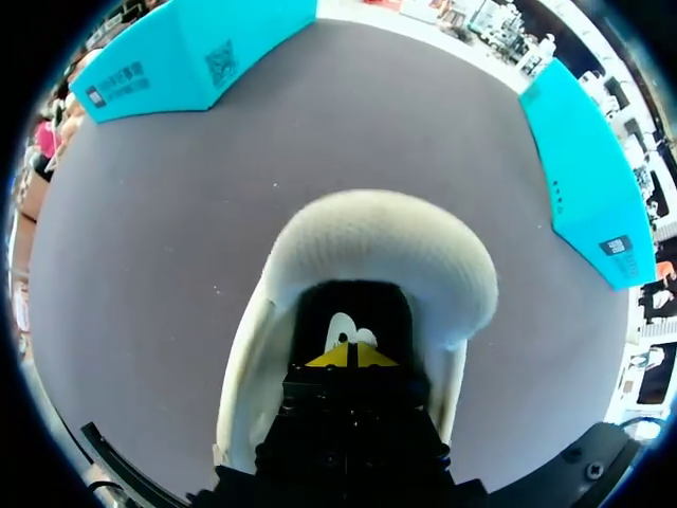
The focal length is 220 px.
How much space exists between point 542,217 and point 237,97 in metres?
0.363

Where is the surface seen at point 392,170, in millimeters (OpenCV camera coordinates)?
(32, -71, 166)

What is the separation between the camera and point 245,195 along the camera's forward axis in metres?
0.145

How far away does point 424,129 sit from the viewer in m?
0.181

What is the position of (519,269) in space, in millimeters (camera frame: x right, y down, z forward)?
(159, 8, 169)

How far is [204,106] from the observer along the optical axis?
0.485 ft

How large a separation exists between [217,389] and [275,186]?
0.155 m

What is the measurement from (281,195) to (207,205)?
0.060m

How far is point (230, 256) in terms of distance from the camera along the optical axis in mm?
136

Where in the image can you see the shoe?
[370,255]

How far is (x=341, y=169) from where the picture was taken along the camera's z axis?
15.9 centimetres

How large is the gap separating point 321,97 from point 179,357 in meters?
0.255

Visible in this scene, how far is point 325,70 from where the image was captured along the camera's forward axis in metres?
0.183

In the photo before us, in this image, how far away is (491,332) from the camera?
15.3cm

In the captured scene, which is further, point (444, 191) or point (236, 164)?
point (444, 191)

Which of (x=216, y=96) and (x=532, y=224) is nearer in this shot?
(x=216, y=96)

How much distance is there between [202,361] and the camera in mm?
119

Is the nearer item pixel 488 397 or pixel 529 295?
pixel 488 397
